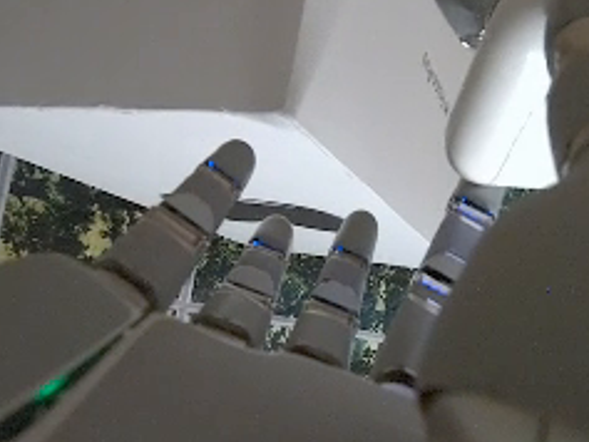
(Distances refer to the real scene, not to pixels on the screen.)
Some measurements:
A straight line from point (249, 65) to point (68, 88) would be 9.5 centimeters long.
Along the camera's viewing axis, point (259, 142) is 24.4 centimeters out.
Measured in 3D, the distance from point (259, 142) to point (500, 33) is 13.1 centimeters.
The distance from the camera to point (200, 135) is 25.3 centimeters.
Point (217, 112) lies at roughly 22.1 centimeters from the camera.
In terms of distance to the camera, between point (68, 88) and point (16, 291) the larger belongs to point (68, 88).
